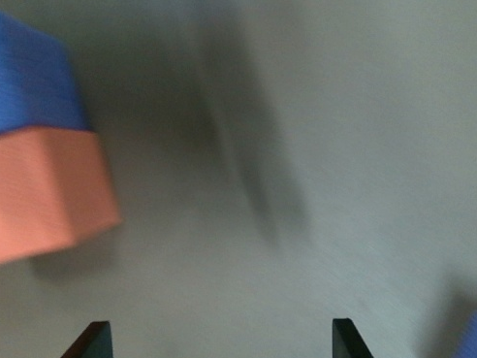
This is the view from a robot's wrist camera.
Left or right: which direction should I push the blue-purple block at 3,72 to widen its gap from the photo's centre line?
left
Would it be wrong to say the gripper is to the left of the blue-purple block at 3,72 in the wrist camera image?
yes
